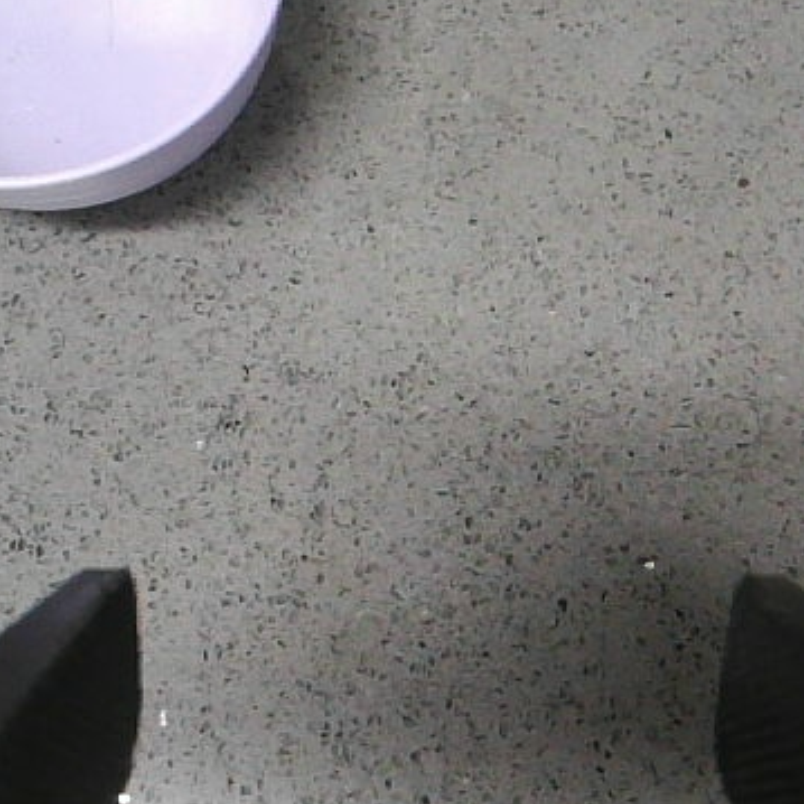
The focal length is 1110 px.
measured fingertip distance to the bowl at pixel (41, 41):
0.274 meters
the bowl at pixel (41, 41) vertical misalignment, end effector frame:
0.045 meters up
